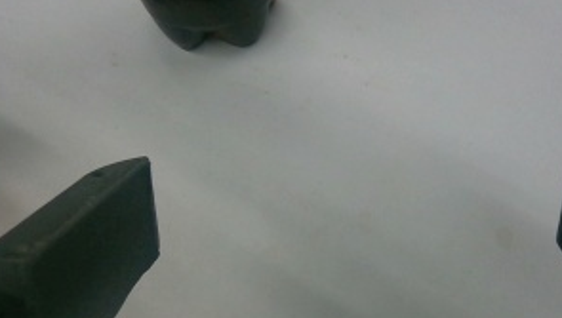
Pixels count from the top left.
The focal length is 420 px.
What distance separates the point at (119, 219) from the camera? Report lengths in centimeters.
Approximately 7.9 cm.
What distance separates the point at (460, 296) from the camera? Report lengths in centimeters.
Approximately 13.0 cm.
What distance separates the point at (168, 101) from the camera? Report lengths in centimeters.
Approximately 18.0 cm.
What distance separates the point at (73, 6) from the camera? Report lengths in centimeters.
Approximately 21.7 cm.
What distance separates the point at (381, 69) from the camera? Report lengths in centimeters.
Approximately 17.9 cm.
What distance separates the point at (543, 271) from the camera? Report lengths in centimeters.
Approximately 13.1 cm.
